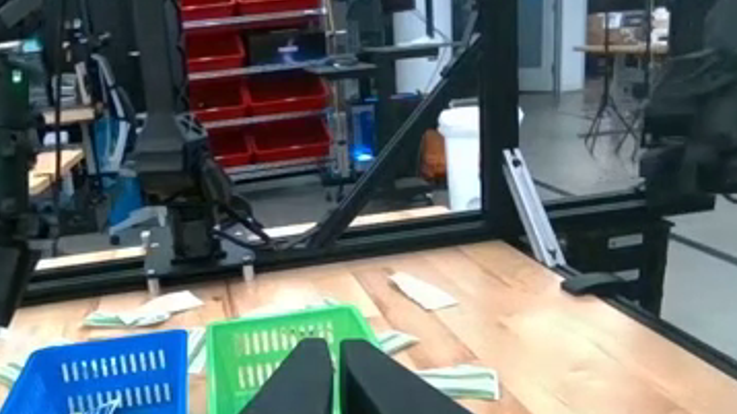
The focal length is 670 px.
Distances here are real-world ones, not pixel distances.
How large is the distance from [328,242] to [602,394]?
378 millimetres

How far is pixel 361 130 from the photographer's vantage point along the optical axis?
3.78 m

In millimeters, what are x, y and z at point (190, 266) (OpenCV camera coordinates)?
(-199, 67, 723)

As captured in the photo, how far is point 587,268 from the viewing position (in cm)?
83.0

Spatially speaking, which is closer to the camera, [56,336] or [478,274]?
[56,336]

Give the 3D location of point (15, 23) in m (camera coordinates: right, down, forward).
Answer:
(-0.245, -0.128, 0.442)

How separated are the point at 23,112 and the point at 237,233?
0.36m

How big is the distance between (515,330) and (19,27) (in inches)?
17.82

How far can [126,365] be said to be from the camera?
462mm

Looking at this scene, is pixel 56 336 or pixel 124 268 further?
pixel 124 268

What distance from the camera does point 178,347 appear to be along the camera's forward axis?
467mm

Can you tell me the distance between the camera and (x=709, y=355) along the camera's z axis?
51.7 cm

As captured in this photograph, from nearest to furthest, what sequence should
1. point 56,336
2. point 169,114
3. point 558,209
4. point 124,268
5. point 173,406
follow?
point 173,406
point 56,336
point 169,114
point 124,268
point 558,209

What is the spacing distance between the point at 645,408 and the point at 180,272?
47.0 cm

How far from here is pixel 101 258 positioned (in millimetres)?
769

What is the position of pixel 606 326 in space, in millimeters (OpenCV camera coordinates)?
(195, 101, 580)

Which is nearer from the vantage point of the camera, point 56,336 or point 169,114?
point 56,336

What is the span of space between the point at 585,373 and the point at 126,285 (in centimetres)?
48.1

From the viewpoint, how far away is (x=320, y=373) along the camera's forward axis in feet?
0.29

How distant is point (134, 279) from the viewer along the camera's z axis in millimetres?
719

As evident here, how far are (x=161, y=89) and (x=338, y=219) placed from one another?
0.25 meters

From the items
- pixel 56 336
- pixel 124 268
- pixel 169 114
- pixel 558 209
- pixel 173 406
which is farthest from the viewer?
pixel 558 209

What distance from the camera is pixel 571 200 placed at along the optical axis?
856 millimetres
